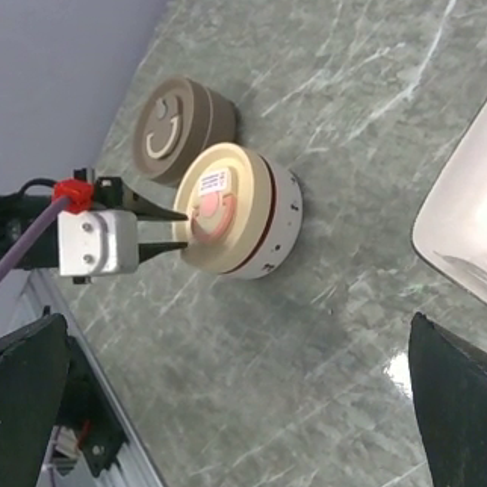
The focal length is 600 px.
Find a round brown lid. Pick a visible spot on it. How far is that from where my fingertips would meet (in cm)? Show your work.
Where the fingertips would meet: at (234, 329), depth: about 14.9 cm
Round brown lid: at (186, 115), depth: about 60.2 cm
Forward = object depth - fingertip depth = 60.2 - 14.9 = 45.3 cm
Right of the fingertips: about -6.5 cm
Down from the fingertips: about -16.0 cm
Total distance = sqrt(forward^2 + right^2 + down^2) = sqrt(45.3^2 + (-6.5)^2 + (-16.0)^2) = 48.5 cm
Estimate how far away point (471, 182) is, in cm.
39.8
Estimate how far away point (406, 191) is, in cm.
46.2
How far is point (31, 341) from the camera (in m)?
0.13
